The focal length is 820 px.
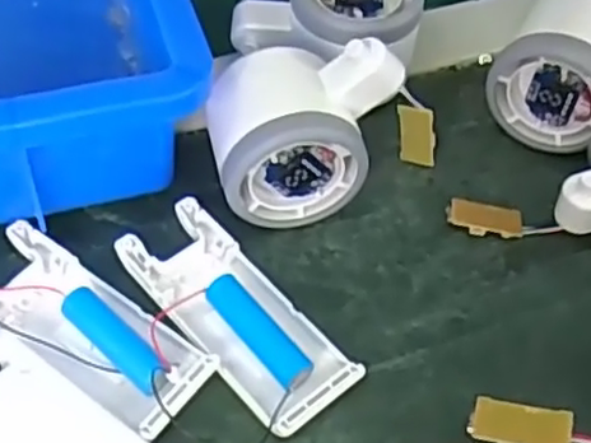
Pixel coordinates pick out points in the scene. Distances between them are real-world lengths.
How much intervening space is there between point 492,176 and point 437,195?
2.9 cm

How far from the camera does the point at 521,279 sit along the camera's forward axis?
1.120ft

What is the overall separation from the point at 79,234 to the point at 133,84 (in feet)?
0.259

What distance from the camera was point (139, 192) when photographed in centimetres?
34.6

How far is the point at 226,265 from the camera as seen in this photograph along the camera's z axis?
0.336m

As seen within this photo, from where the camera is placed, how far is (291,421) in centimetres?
28.8

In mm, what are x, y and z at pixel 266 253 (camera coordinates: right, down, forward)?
(-12, 14, 343)

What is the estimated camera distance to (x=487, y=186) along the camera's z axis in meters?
0.372

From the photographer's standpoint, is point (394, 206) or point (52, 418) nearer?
point (52, 418)

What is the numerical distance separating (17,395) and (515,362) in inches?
7.22

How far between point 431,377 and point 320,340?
0.144 feet

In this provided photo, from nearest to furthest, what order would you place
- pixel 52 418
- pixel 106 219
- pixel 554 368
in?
pixel 52 418 < pixel 554 368 < pixel 106 219

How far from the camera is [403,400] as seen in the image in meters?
0.305

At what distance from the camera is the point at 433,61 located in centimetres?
42.0

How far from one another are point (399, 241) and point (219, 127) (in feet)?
0.294

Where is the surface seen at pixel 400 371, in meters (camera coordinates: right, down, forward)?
(0.040, 0.057, 0.313)

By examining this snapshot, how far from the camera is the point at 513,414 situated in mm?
273

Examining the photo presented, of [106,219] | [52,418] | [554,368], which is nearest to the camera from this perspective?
[52,418]

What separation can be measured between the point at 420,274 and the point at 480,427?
0.083m

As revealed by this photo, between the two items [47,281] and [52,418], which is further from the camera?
[47,281]

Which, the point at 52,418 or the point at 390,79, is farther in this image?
the point at 390,79

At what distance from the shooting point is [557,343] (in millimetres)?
323

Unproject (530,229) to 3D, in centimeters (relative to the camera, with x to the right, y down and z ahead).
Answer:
(10.1, 0.4, 35.4)
